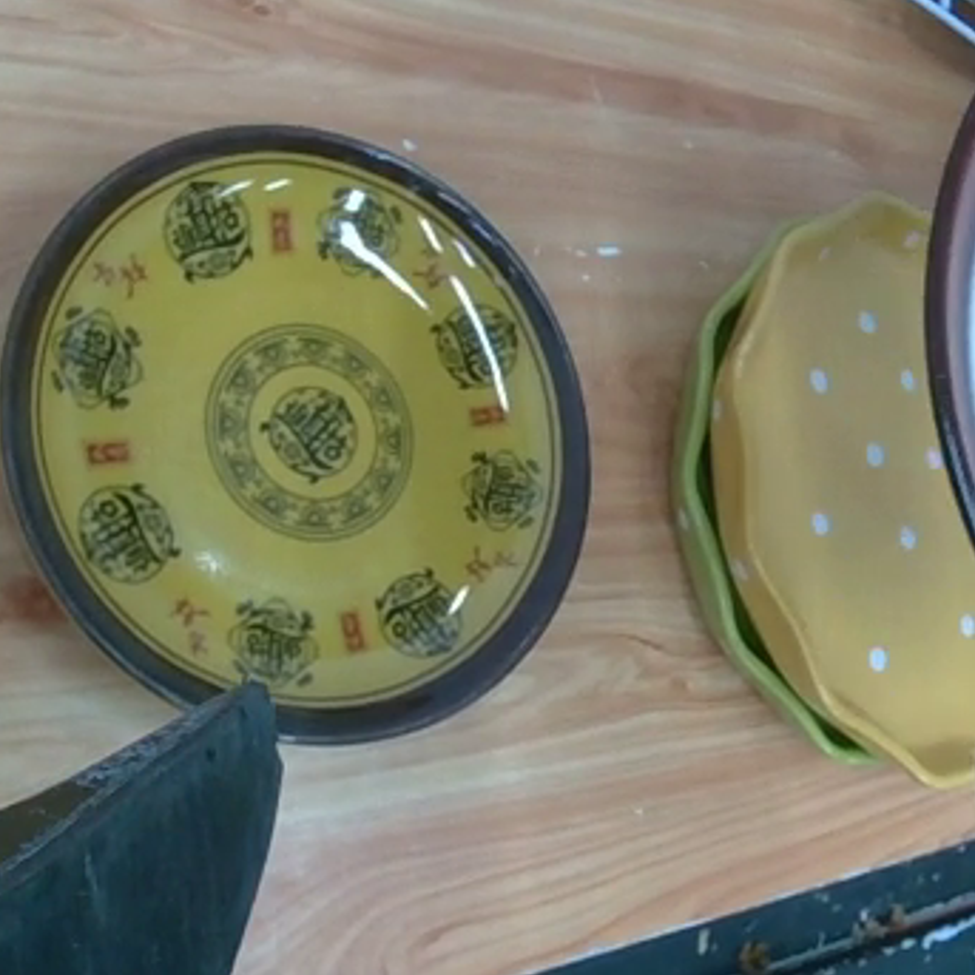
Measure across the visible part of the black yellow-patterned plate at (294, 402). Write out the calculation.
Physical size ~ 15.0 cm
Edges: (10, 336), (584, 527)
Size in pixels = sqrt((584 - 10)**2 + (527 - 336)**2) = 605 px
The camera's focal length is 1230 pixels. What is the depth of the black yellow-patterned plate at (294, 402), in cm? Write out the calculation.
Distance from the camera = focal length * physical size / size in pixels = 1230 * 15.0 / 605 = 30.5 cm
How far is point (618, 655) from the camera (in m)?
0.372
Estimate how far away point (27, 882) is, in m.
0.087
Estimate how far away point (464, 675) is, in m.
0.320
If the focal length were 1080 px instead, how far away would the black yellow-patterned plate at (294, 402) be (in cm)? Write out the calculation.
Distance from the camera = focal length * physical size / size in pixels = 1080 * 15.0 / 605 = 26.8 cm
